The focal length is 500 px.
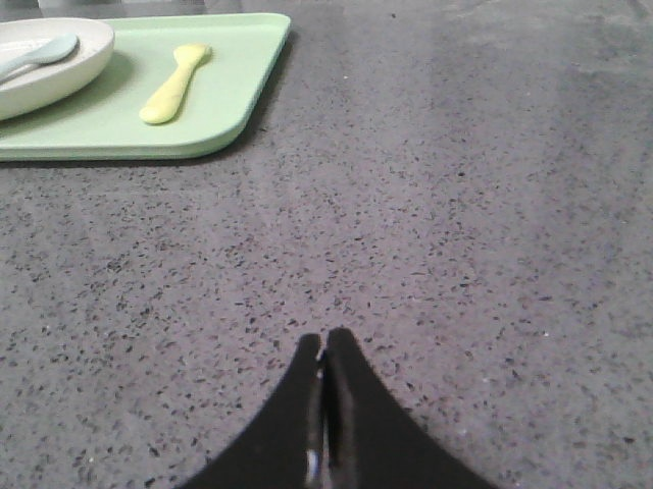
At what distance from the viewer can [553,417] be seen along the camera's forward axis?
0.15 metres

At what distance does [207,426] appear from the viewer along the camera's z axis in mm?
151

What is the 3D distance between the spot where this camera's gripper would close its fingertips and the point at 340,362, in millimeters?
22

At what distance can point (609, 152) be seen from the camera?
0.860ft

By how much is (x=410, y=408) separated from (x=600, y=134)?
207mm

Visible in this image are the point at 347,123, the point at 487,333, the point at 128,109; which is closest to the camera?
the point at 487,333

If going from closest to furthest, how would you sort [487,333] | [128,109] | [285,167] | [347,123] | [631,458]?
[631,458], [487,333], [285,167], [347,123], [128,109]

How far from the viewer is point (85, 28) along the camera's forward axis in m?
0.43

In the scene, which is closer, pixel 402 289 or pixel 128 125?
pixel 402 289

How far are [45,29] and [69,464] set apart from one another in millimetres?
431

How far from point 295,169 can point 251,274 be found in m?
0.08

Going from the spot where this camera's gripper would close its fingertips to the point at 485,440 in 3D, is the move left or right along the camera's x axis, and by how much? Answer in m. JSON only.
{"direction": "right", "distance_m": 0.042}

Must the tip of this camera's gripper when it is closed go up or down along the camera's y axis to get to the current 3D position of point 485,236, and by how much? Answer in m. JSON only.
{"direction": "up", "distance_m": 0.030}

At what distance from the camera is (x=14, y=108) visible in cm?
31.8

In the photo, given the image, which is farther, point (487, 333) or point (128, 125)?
point (128, 125)

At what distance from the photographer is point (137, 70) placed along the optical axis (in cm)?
40.7

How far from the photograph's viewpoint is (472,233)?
8.52 inches

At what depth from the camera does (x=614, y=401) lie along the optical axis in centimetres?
14.9

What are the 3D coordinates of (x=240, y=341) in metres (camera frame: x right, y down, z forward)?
(-0.029, 0.038, 0.177)

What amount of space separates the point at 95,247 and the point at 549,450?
193mm

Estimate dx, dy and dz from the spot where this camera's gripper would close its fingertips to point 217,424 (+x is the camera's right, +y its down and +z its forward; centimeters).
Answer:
(-3.5, 2.6, 3.5)

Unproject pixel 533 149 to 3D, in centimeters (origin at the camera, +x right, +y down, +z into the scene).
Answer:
(11.2, -4.5, 27.0)

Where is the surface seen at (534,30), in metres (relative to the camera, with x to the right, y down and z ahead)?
(0.179, -0.173, 0.432)

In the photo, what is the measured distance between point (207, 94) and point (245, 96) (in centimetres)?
3.0

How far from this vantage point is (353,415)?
0.257ft

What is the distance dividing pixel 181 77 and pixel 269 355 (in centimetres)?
27.1

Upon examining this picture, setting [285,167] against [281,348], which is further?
[285,167]
